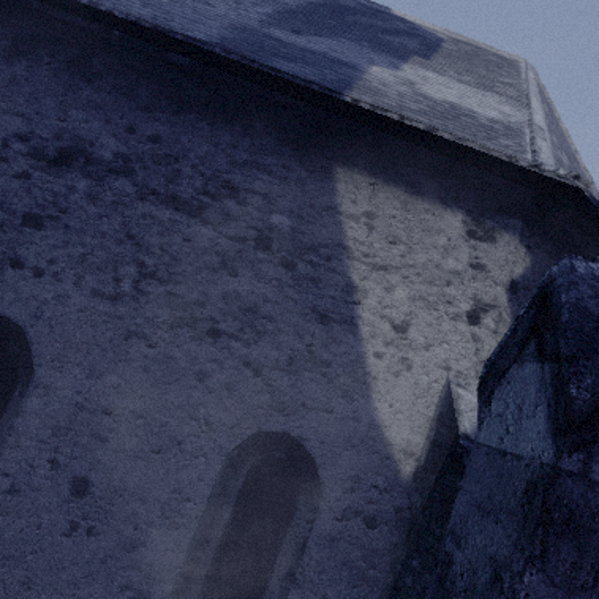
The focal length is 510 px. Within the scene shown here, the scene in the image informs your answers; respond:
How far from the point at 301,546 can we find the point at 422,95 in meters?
5.19

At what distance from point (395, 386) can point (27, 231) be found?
12.7 ft

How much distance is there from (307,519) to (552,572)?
12.0 feet

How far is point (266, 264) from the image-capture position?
513cm

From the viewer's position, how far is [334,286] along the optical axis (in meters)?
5.03

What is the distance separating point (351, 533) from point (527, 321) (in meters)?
3.41

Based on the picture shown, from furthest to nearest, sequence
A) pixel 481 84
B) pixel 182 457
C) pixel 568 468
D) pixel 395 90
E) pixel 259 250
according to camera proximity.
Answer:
pixel 481 84 → pixel 395 90 → pixel 259 250 → pixel 182 457 → pixel 568 468

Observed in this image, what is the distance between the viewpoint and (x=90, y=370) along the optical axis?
5.06 metres

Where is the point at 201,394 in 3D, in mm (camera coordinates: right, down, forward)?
(-881, 897, 4926)

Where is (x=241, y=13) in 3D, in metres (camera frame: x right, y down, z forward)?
(-0.70, -3.71, 6.85)

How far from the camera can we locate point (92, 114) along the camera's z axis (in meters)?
5.59

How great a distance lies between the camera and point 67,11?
5804mm

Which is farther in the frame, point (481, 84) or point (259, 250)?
point (481, 84)

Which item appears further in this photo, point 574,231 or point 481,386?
point 574,231

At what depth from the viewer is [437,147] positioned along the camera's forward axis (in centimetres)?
501

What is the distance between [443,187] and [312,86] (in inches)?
64.3

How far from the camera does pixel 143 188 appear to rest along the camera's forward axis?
538 cm

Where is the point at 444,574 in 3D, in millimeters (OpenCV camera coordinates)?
(548, 1028, 1805)

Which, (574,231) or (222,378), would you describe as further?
(574,231)

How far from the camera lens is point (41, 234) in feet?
17.6

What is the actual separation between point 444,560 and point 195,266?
3.91 m

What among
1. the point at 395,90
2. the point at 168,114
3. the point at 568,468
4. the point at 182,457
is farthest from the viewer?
the point at 395,90

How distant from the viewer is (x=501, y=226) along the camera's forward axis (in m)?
5.01
